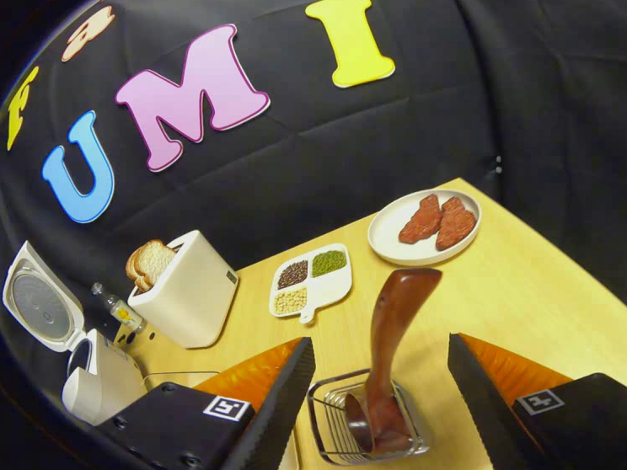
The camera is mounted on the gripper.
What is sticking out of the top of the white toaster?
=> Slices of bread.
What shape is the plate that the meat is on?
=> The plate is round.
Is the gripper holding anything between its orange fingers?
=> No, its fingers are open and do not appear to be gripping anything.
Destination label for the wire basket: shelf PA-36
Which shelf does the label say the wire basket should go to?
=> The label says the wire basket should go to shelf PA-36.
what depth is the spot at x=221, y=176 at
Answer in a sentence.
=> The z-distance from the camera to the spot at x=221, y=176 is 62.9 cm.
